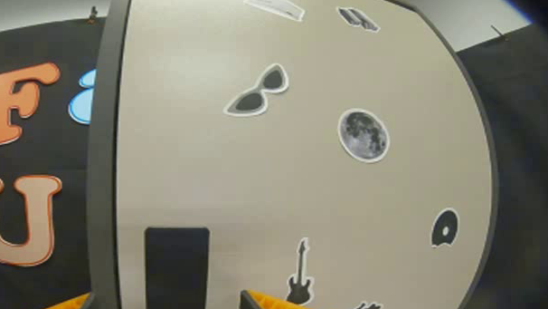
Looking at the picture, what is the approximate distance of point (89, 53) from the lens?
2.187 ft

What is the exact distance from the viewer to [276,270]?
16.9 centimetres

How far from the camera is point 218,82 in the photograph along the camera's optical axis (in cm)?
17.5

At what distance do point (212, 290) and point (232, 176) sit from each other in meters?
0.08

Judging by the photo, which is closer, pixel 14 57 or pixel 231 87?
pixel 231 87

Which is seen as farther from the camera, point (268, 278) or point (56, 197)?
point (56, 197)

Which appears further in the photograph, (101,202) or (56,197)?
(56,197)

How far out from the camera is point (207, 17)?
7.28 inches

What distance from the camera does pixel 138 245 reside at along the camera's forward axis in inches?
5.41

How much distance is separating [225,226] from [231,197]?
0.02 m

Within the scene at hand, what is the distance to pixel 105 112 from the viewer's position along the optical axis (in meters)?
0.14

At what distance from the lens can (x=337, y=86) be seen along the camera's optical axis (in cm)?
20.8

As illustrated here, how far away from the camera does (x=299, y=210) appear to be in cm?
18.0

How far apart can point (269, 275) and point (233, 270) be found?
0.086ft

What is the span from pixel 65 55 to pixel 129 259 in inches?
33.03

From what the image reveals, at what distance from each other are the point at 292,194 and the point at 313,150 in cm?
3.7

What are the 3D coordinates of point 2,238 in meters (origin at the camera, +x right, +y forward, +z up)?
(-0.691, 0.410, -0.230)

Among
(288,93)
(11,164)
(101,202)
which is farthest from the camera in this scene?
(11,164)

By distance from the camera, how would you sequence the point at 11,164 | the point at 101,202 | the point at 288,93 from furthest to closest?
the point at 11,164 → the point at 288,93 → the point at 101,202

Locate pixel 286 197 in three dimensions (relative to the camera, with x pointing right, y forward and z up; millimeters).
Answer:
(8, 178, -30)

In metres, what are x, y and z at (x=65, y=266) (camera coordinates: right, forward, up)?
(-0.519, 0.494, -0.324)

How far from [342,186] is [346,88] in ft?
0.29

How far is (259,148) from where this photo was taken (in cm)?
17.7
